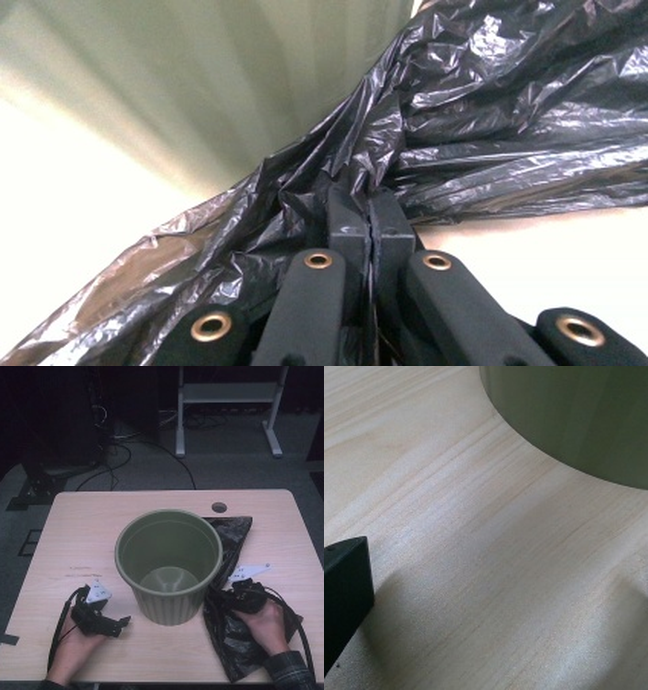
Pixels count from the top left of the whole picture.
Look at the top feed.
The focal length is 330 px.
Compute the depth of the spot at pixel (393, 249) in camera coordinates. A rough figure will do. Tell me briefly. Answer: The spot at pixel (393, 249) appears at a camera distance of 8 centimeters.
